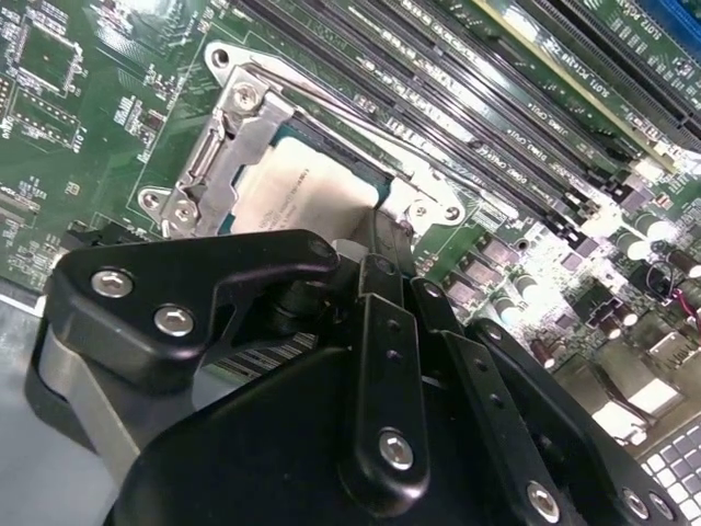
From where this photo was taken, how far away is the metal-framed socket at (x=236, y=122)?
I'd say 5.6 in.
Which object has the greater depth, the spot at (x=250, y=411) or the cpu at (x=298, y=196)?
the cpu at (x=298, y=196)
Which sits further from the lens, the spot at (x=125, y=370) or the spot at (x=204, y=176)?
Farther: the spot at (x=204, y=176)
Find out if the spot at (x=311, y=105) is farther than 3.9 in from the camera
Yep
